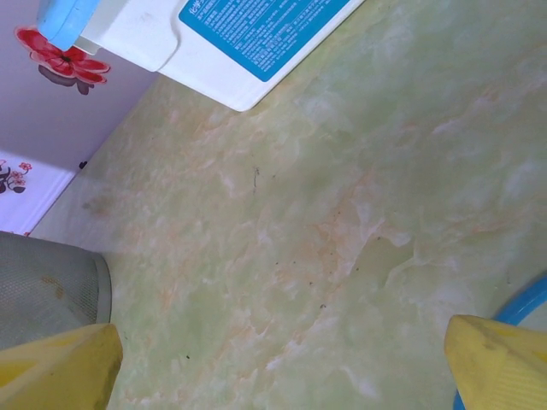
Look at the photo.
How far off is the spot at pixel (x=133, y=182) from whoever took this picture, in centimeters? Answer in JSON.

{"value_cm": 48.4}

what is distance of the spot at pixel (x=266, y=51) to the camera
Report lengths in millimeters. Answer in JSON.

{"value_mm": 285}

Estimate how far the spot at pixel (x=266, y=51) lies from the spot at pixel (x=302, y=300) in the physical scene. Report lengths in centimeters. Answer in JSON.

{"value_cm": 20.8}

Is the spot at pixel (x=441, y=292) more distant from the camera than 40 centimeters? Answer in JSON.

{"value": false}

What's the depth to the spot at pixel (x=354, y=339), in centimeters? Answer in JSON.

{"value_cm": 21.4}

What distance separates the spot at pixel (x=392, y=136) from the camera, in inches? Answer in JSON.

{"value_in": 9.2}

